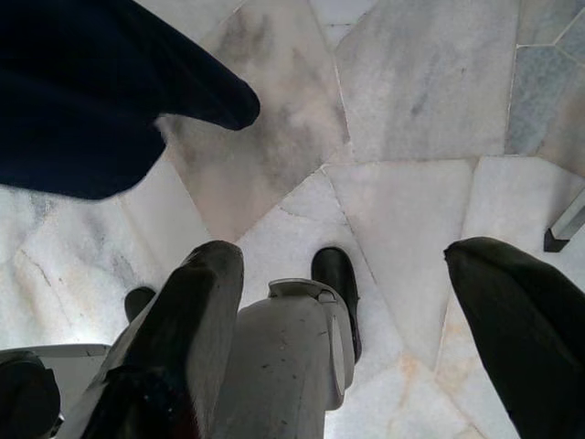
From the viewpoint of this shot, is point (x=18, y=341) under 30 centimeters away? no
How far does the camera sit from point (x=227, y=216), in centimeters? 64.9 centimeters
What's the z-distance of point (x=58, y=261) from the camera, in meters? 0.709 meters
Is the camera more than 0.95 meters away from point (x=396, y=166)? no
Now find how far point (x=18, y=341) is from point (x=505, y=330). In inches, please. 36.4 inches
